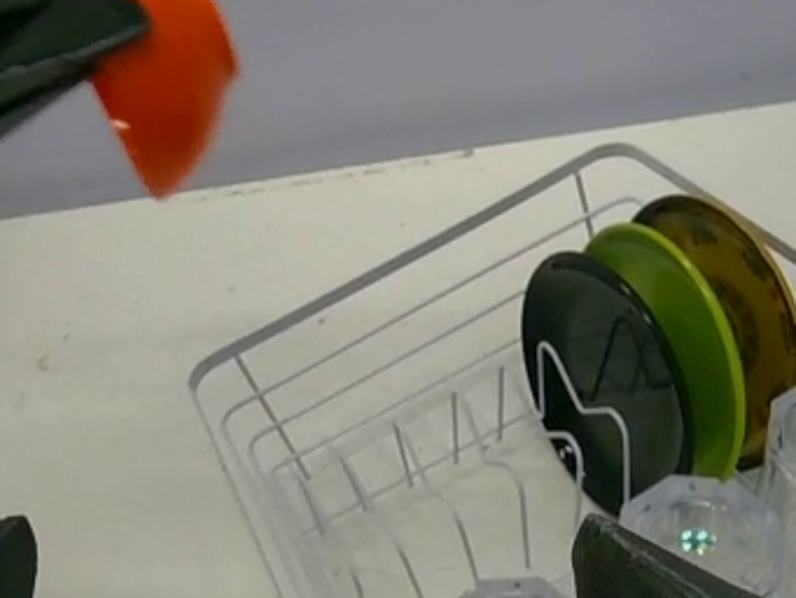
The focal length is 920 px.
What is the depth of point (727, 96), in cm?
74.6
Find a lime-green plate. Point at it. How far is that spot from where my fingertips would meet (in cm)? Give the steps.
Where the fingertips would meet: pixel (297, 506), depth ≈ 14.9 cm
Lime-green plate: pixel (696, 346), depth ≈ 42.4 cm
Forward = object depth − fingertip depth = 42.4 − 14.9 = 27.5 cm
Right of the fingertips ≈ 18.2 cm
Down from the fingertips ≈ -4.0 cm
Distance = √(forward² + right² + down²) = √(27.5² + 18.2² + (-4.0)²) = 33.2 cm
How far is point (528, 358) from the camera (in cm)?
53.6
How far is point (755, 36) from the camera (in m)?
0.70
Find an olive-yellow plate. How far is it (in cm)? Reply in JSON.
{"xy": [755, 300], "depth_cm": 43.1}
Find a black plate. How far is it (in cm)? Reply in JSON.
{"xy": [603, 370], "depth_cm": 46.6}
